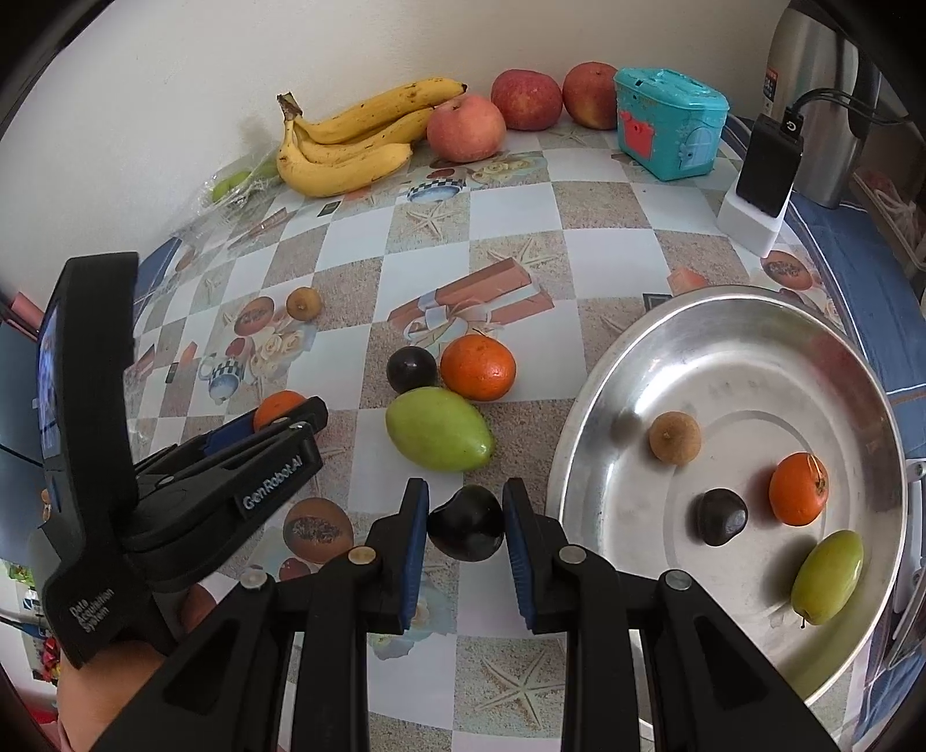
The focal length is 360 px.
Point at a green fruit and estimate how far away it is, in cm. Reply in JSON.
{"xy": [432, 424], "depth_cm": 15.6}
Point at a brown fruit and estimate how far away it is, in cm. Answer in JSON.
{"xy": [673, 432], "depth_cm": 13.9}
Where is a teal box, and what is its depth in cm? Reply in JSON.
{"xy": [670, 129], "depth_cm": 17.1}
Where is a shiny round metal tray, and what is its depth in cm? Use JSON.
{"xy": [680, 364], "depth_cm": 16.1}
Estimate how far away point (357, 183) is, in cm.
29.2
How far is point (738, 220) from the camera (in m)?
0.17
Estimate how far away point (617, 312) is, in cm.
18.9
